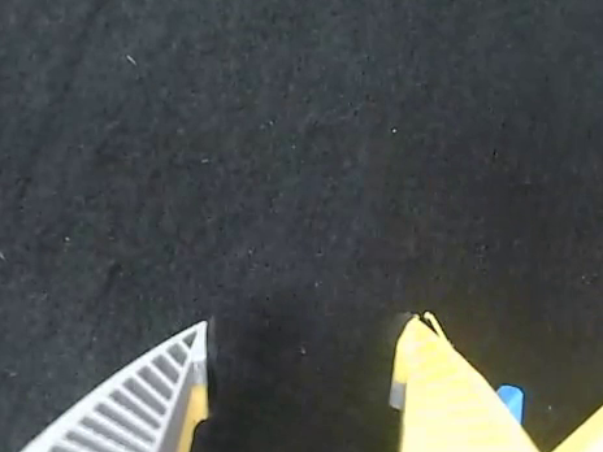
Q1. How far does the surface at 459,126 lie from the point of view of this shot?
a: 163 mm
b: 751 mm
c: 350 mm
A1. a

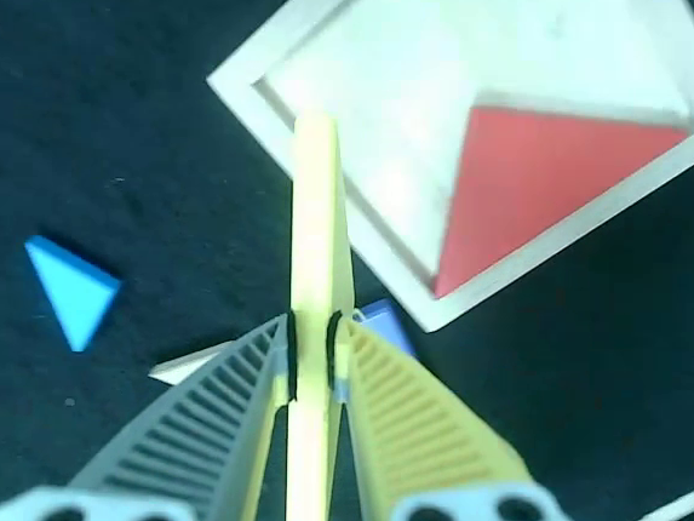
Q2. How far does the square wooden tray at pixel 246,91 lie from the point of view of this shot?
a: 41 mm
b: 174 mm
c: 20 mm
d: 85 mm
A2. b

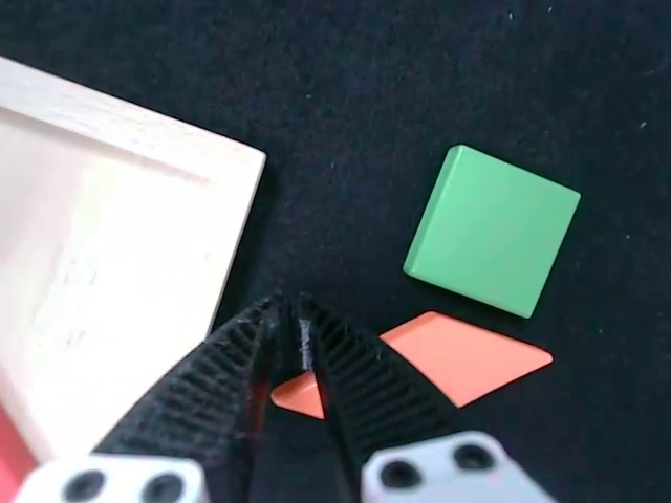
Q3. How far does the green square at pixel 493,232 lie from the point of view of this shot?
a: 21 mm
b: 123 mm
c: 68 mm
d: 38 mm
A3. b

